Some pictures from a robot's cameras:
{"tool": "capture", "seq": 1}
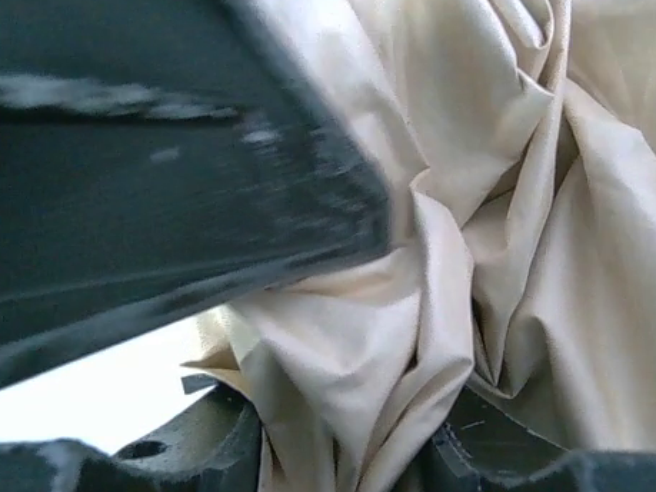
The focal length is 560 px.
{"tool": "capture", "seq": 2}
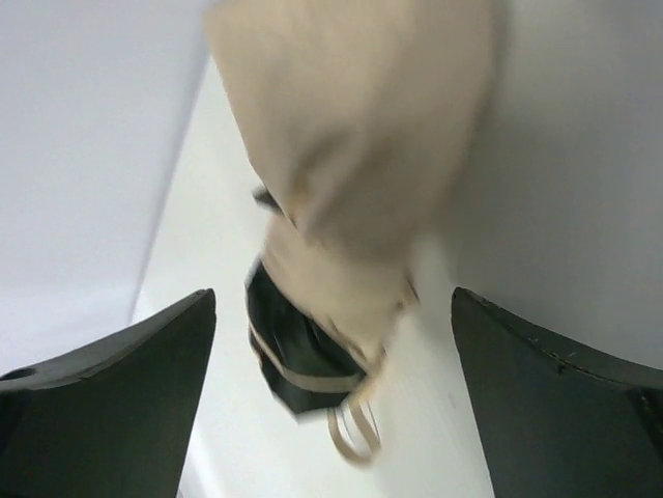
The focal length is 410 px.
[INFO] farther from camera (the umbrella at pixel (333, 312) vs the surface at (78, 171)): the surface at (78, 171)
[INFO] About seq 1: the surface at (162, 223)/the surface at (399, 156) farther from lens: the surface at (399, 156)
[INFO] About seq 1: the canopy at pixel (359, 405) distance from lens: 85 mm
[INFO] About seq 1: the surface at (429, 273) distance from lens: 100 mm
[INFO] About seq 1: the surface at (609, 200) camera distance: 120 mm
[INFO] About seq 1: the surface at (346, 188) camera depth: 88 mm
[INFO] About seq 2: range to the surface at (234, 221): 293 mm
